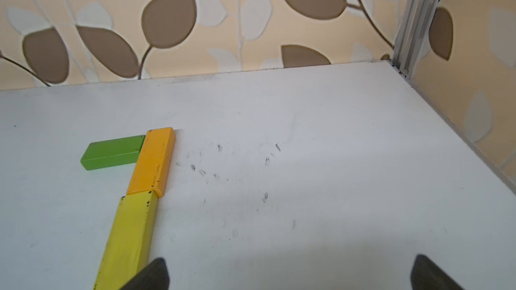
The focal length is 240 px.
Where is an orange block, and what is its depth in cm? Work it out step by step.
Pixel: (148, 179)
Edges: (138, 158), (169, 165)
Size in pixels = sqrt((169 - 138)^2 + (165 - 158)^2) = 32 px
Real size: about 3.5 cm
Depth = focal length * real size / size in pixels = 240 * 3.5 / 32 = 26.2 cm
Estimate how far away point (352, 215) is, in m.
0.230
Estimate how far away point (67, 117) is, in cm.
36.3
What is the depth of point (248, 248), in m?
0.208
